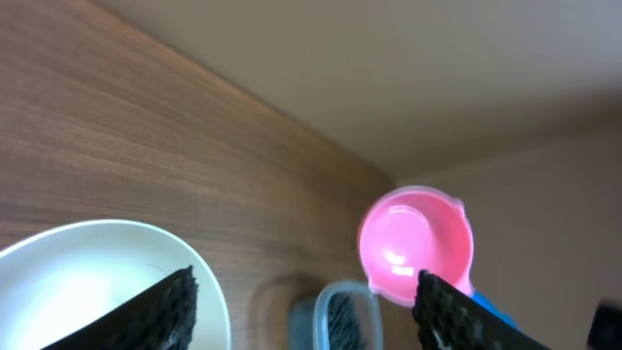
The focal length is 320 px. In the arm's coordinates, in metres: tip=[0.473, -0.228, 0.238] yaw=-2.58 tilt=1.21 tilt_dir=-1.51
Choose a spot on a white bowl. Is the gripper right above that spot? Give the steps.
White bowl: pixel (76, 270)
Going straight down, the gripper lands at: (61, 318)
Gap right in the picture ≈ -0.004 m
Gap up in the picture ≈ 0.029 m
Picture right, in the arm's axes = (cos(yaw), sin(yaw)) = (cos(-2.58), sin(-2.58)) = (-0.846, -0.533)
Picture up, in the arm's axes = (-sin(yaw), cos(yaw)) = (0.533, -0.846)
Move = gap right × picture right + gap up × picture up = -0.004 × (-0.846, -0.533) + 0.029 × (0.533, -0.846) = (0.019, -0.022) m
Goal = tip + move = (0.473, -0.228) + (0.019, -0.022) = (0.492, -0.250) m
Length of the move = √(0.019² + (-0.022)²) = 0.029 m
Lined up (within 0.02 m)? 0.029 ≥ 0.02, so no
